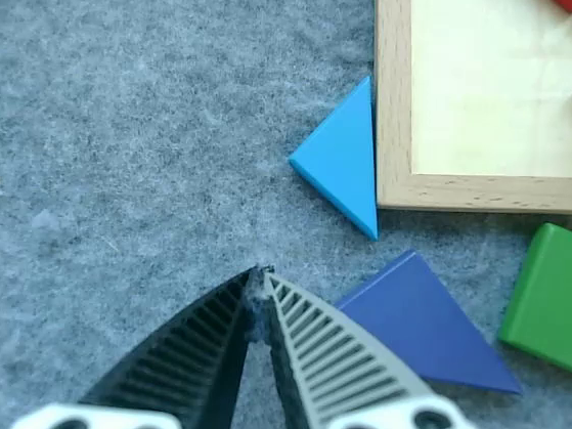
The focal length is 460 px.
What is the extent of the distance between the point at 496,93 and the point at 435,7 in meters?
0.03

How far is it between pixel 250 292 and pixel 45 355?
6.7 cm

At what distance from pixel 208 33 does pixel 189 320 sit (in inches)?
3.50

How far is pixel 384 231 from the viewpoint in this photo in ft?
0.44

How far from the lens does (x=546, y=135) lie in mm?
131

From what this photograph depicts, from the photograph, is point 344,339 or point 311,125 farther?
point 311,125

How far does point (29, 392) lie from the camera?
134 mm

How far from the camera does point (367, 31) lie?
0.461 ft

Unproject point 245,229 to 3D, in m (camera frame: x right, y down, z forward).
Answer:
(-0.012, 0.005, 0.136)

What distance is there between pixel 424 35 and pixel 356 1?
2.3 centimetres

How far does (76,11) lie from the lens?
0.15 metres

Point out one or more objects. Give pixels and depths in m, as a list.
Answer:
- light blue triangle (344,158): 0.127 m
- green square (561,305): 0.119 m
- dark blue triangle (418,323): 0.119 m

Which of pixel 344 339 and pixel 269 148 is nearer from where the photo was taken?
pixel 344 339

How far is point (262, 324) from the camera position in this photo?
114mm

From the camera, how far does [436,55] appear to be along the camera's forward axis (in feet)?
0.45

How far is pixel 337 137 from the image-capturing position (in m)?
0.13

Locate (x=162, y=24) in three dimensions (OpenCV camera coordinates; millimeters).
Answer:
(-39, -59, 144)
